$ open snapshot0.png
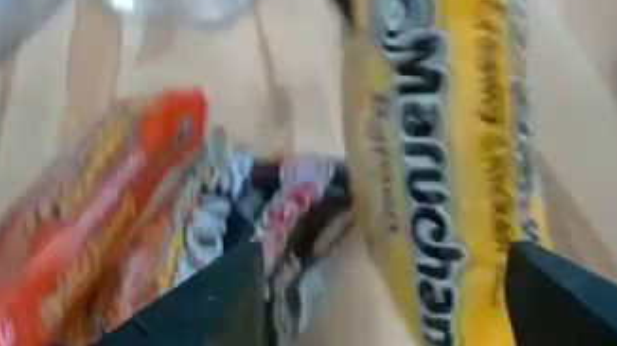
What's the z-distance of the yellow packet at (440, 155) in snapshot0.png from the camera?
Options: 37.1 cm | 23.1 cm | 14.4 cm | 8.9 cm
14.4 cm
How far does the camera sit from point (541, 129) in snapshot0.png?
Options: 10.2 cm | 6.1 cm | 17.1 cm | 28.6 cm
28.6 cm
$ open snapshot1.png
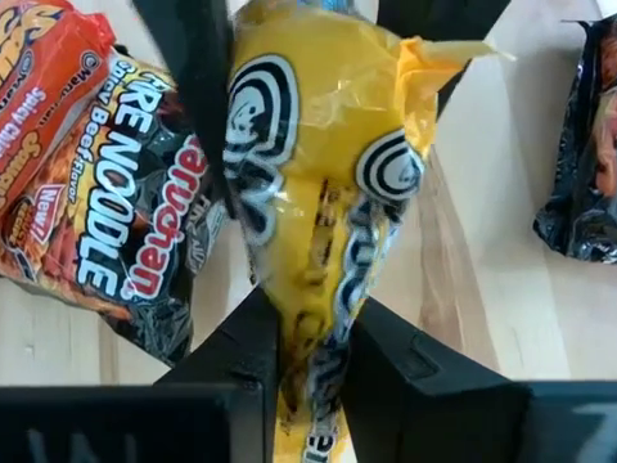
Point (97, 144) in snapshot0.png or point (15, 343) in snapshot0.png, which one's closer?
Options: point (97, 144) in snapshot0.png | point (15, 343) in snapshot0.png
point (15, 343) in snapshot0.png
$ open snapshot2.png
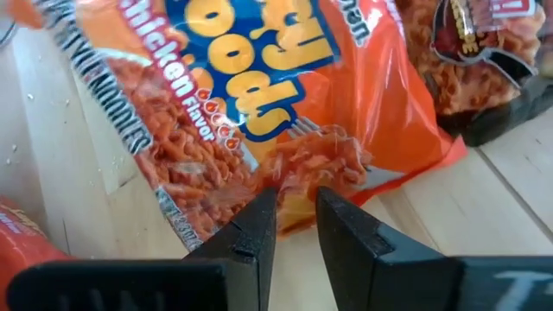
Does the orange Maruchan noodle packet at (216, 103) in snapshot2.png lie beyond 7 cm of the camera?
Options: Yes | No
Yes
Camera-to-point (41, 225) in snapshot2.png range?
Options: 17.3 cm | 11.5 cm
17.3 cm
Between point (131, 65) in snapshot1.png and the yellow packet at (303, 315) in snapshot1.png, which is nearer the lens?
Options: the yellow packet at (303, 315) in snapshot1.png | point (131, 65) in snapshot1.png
the yellow packet at (303, 315) in snapshot1.png
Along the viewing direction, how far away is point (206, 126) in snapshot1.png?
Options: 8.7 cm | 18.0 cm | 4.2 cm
8.7 cm
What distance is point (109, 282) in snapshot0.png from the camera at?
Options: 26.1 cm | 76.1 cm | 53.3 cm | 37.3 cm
26.1 cm
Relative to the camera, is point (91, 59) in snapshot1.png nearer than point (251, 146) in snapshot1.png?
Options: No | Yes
No
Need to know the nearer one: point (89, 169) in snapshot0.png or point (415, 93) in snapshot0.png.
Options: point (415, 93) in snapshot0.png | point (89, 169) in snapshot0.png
point (415, 93) in snapshot0.png
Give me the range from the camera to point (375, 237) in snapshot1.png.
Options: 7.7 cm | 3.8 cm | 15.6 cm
7.7 cm
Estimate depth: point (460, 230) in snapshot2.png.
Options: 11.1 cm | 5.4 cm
11.1 cm
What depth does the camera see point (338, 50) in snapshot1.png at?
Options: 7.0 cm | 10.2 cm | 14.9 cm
7.0 cm
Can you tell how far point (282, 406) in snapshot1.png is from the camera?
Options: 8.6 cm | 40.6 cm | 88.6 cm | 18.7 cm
8.6 cm
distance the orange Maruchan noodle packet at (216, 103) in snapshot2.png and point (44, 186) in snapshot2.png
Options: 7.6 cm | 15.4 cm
15.4 cm
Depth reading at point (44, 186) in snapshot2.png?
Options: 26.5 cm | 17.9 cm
17.9 cm
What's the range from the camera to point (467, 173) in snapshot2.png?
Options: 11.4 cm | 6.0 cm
11.4 cm
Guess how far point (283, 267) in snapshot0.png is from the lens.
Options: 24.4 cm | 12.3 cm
24.4 cm
